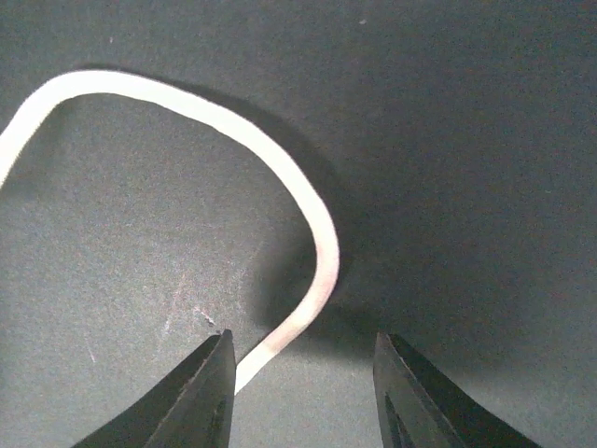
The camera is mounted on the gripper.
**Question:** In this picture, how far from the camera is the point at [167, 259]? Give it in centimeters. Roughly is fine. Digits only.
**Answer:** 11

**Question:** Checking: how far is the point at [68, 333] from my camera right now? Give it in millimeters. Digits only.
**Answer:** 124

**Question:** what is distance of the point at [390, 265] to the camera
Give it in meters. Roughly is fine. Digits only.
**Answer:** 0.10

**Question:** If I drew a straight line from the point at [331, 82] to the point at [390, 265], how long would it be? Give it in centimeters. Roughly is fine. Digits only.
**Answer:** 5

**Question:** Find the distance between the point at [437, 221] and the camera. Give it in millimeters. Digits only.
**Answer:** 93

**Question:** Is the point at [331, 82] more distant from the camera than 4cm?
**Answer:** Yes

